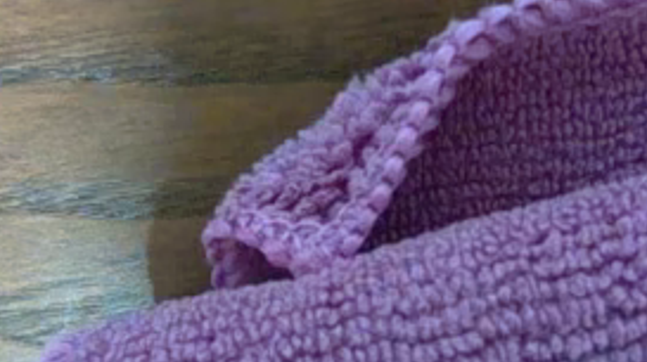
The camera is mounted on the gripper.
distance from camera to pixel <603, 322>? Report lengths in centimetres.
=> 6.5
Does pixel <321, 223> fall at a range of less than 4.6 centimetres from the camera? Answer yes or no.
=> No.
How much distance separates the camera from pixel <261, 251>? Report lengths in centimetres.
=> 8.1
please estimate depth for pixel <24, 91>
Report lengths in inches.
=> 3.5
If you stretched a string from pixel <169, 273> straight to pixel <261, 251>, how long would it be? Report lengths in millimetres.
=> 15
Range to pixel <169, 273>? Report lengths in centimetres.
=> 9.0
